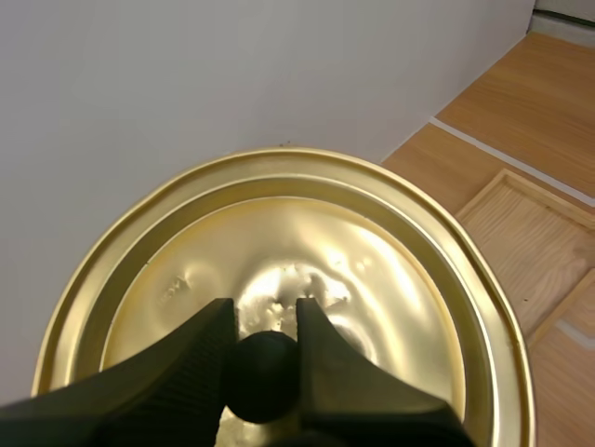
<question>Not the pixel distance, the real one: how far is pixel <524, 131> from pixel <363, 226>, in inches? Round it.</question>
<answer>23 inches or so.</answer>
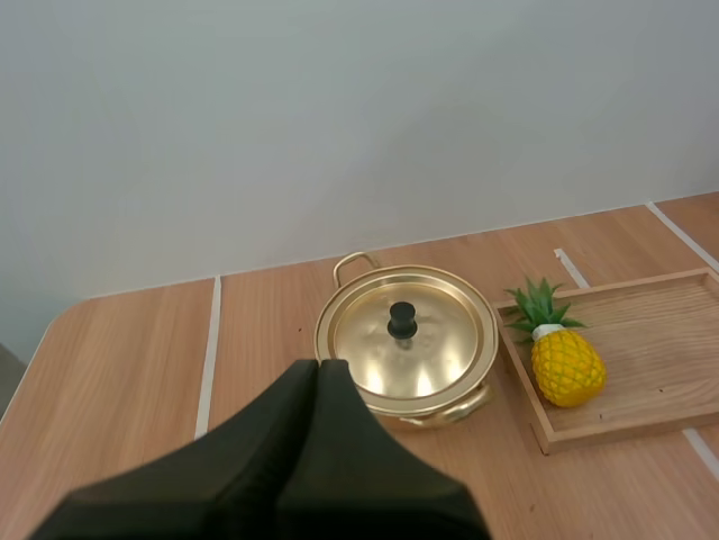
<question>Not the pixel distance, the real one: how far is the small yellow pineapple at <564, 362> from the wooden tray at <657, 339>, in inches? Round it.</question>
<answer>6 inches or so.</answer>
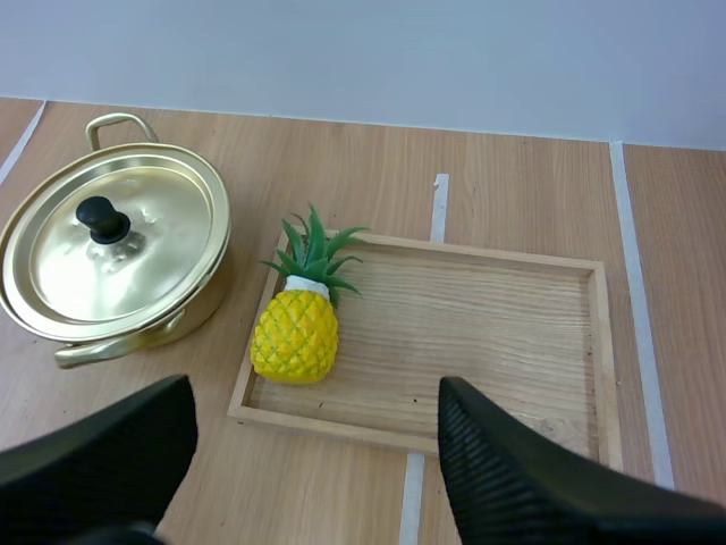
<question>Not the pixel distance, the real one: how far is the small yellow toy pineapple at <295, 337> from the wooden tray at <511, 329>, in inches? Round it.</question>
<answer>7 inches or so.</answer>
